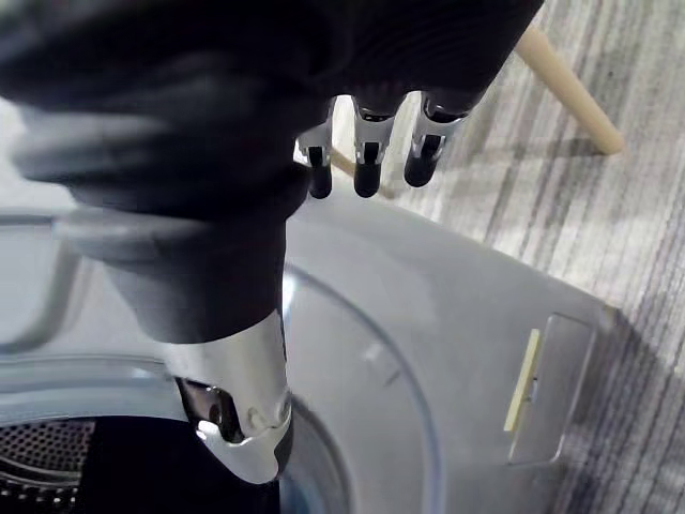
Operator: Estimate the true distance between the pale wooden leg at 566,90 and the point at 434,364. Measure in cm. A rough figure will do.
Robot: Estimated: 36 cm.
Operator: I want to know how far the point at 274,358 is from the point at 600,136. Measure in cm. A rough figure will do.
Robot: roughly 50 cm
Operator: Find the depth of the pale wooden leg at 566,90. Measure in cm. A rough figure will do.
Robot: Its depth is about 37 cm.
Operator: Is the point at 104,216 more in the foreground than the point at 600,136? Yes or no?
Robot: yes
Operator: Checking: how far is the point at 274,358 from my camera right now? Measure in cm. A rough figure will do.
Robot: Estimated at 7 cm.
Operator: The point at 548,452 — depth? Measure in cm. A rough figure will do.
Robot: It's roughly 36 cm from the lens.
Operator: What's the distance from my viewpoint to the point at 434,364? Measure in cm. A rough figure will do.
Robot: The point at 434,364 sits about 25 cm away.
